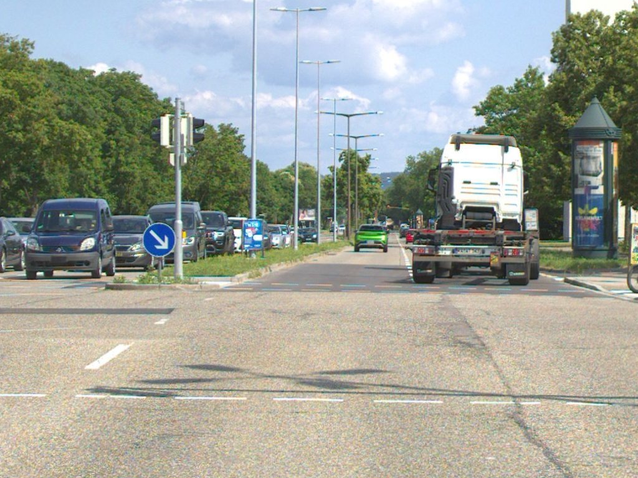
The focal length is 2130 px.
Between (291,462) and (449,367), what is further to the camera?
(449,367)

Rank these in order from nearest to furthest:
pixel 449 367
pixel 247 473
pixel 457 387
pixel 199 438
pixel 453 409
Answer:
pixel 247 473
pixel 199 438
pixel 453 409
pixel 457 387
pixel 449 367

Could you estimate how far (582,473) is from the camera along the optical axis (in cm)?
1146

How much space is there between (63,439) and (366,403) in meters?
2.99

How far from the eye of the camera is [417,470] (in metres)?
11.6

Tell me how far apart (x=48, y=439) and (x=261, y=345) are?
760 centimetres

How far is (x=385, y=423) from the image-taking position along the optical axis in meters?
13.8

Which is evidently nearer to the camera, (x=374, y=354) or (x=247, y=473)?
(x=247, y=473)

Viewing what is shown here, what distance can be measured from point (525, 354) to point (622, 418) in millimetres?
4994

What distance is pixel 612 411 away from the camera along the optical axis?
48.5 feet

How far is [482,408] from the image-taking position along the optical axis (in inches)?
583

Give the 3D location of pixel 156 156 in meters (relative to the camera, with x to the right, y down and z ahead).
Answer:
(-2.84, -1.44, 37.50)

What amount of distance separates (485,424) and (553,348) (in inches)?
245

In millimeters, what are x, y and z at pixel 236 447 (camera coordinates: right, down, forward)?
(-481, 1209, 12477)

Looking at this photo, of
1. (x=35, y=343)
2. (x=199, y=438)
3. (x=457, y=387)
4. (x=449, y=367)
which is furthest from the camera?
(x=35, y=343)

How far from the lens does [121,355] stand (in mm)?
18516

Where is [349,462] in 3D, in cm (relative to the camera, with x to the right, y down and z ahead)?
(17, 124, 1186)

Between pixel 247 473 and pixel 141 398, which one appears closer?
pixel 247 473

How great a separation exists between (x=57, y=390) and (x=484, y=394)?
10.3 ft

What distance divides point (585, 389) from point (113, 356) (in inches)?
176

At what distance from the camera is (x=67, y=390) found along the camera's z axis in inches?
609

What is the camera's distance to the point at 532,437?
13166mm

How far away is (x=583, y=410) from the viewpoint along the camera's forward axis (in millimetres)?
14714
